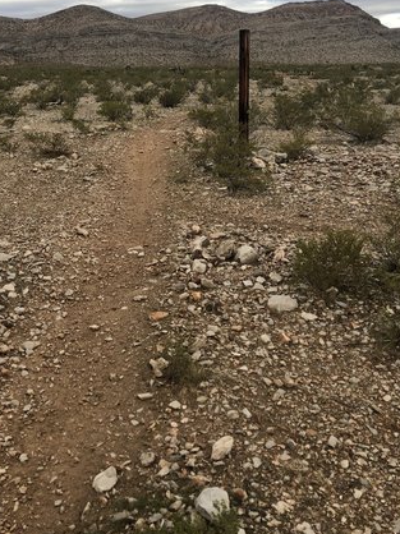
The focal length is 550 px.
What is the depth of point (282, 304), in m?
5.164
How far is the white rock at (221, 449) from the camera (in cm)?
363.8
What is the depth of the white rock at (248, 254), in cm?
601.6
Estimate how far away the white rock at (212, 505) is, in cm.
320.8
